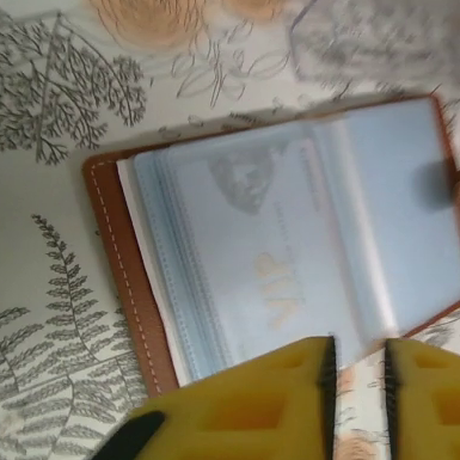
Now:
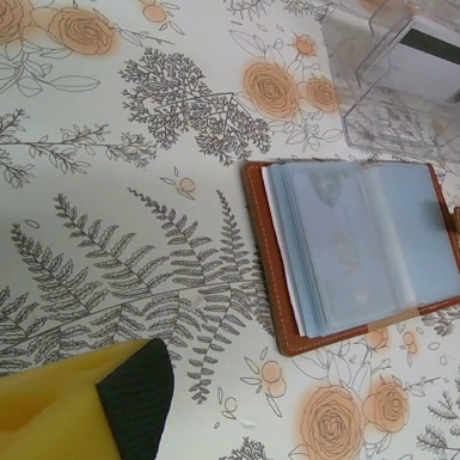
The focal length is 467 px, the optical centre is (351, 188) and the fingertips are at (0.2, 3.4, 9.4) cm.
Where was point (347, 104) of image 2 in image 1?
[299, 1]
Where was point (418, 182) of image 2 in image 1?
[413, 131]
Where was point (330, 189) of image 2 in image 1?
[251, 181]
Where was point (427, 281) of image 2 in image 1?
[415, 290]
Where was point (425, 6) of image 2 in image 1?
out of view
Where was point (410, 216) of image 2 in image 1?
[395, 194]
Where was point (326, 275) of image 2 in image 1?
[240, 332]
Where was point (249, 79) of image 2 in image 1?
out of view
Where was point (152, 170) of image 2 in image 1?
out of view
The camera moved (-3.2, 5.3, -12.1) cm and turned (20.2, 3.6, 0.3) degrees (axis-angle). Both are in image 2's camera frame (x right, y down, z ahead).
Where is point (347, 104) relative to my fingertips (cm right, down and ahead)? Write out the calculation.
Same point in image 1: (299, 1)
Lens distortion: small
Corrected for the turn = (299, 1) rotated by (-20.2, -3.6, -0.3) degrees = (273, 174)
Disparity in x = 273 - 347 = -74 px
Pixels from centre = 273 - 351 = -78 px
Depth = (focal length * move right - pixels from centre * move ahead) / disparity = (467 * (-3.2) - (-78) * (-12.1)) / (-74) = (-1494.4 - 943.8) / (-74) = -2438.2 / (-74) = 32.9 cm
Right of the camera = (x - centre x) * depth / focal length = (347 - 351) * 32.9 / 467 = -0.3 cm
Down from the camera = (y - centre y) * depth / focal length = (104 - 188) * 32.9 / 467 = -5.9 cm
From the fingertips = (right, down, depth) - fingertips = (-0.3, -5.9, 32.9) - (0.2, 3.4, 9.4) = (-0.5, -9.3, 23.5) cm
Would closing now pinch that exact spot? no
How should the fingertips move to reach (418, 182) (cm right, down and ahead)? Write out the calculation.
Same point in image 1: (413, 131)
Lens distortion: small
Corrected for the turn = (413, 131) rotated by (-20.2, -3.6, -0.3) degrees = (384, 298)
Disparity in y = 298 - 182 = 116 px
Pixels from centre = 298 - 188 = 110 px
Depth = (focal length * move down - pixels from centre * move ahead) / disparity = (467 * 5.3 - 110 * (-12.1)) / 116 = (2475.1 - (-1331)) / 116 = 3806.1 / 116 = 32.8 cm
Right of the camera = (x - centre x) * depth / focal length = (418 - 351) * 32.8 / 467 = 4.7 cm
Down from the camera = (y - centre y) * depth / focal length = (182 - 188) * 32.8 / 467 = -0.4 cm
From the fingertips = (right, down, depth) - fingertips = (4.7, -0.4, 32.8) - (0.2, 3.4, 9.4) = (4.5, -3.8, 23.4) cm
Would closing now pinch that exact spot? no
